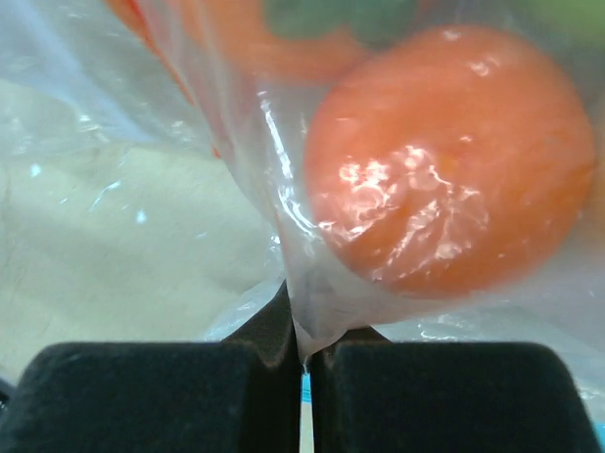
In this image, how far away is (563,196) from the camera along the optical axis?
13.6cm

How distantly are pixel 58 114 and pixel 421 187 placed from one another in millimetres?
188

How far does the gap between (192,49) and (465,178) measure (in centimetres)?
13.0

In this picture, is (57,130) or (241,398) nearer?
(241,398)

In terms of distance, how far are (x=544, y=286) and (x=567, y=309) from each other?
18mm

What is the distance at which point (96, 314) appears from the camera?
0.262 m

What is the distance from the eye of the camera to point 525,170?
12.9 centimetres

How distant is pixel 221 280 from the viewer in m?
0.215

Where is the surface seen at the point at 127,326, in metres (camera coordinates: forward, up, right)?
(0.257, -0.067, -0.117)

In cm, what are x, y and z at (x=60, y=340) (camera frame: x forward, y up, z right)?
(28.9, -8.7, -18.3)

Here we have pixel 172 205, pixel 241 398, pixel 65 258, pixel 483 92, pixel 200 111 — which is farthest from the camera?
pixel 65 258

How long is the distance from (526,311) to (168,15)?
0.220m

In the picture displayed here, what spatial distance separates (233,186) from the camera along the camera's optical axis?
0.189 m

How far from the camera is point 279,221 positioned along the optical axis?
0.189m

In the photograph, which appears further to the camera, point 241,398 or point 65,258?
point 65,258

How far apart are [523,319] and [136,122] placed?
0.711ft

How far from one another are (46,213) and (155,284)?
0.080 m

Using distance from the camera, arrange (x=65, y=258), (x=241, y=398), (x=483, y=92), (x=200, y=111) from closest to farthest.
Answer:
(x=241, y=398)
(x=483, y=92)
(x=200, y=111)
(x=65, y=258)

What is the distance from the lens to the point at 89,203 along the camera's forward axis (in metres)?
0.221

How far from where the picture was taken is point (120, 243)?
226 millimetres

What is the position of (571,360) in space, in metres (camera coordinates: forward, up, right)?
(0.186, -0.067, 0.134)

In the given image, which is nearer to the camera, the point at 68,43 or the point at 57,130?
the point at 68,43

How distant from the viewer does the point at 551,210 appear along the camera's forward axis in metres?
0.137
